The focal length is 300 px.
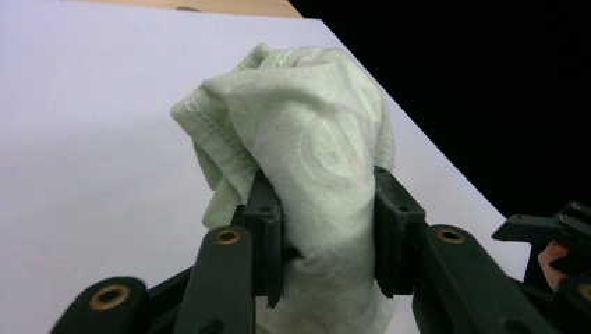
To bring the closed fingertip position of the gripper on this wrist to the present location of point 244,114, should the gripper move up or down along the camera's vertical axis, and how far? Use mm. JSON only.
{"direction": "up", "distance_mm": 23}

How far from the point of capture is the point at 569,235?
21.8 cm

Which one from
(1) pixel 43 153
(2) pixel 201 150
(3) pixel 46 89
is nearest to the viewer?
(2) pixel 201 150

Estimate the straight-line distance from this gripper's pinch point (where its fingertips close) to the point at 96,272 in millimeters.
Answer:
152

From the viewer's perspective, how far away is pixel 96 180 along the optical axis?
0.206 metres

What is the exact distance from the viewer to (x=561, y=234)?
0.220 m

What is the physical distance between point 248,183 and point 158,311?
4.9 cm

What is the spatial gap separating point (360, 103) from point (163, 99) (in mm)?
234

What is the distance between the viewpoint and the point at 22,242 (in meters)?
0.168

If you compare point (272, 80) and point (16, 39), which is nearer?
point (272, 80)

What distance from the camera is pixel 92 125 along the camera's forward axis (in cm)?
22.6

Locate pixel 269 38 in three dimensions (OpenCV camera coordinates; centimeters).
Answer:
(-3.7, -18.2, 42.5)

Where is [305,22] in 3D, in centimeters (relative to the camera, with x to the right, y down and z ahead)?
(1.7, -24.4, 50.8)

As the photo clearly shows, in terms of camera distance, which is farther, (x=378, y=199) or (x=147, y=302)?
(x=378, y=199)

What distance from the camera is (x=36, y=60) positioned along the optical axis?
0.234 meters

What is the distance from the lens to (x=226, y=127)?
102mm

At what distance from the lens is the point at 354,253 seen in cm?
8.0

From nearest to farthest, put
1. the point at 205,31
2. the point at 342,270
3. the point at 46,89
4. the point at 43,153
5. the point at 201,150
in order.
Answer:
1. the point at 342,270
2. the point at 201,150
3. the point at 43,153
4. the point at 46,89
5. the point at 205,31

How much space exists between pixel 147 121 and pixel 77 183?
0.075 meters

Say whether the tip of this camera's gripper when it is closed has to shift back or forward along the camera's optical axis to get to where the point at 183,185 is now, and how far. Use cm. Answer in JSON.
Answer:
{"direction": "forward", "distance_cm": 12.2}

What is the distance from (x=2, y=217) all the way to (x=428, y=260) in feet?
0.725

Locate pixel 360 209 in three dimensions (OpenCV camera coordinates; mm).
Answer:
(17, 11, 81)

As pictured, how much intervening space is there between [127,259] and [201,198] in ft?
0.219

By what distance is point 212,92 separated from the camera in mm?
96

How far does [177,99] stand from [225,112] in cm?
20.7

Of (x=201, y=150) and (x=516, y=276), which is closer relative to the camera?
(x=201, y=150)

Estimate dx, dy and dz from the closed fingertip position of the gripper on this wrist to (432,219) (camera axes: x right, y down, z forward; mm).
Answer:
(156, 55, 251)
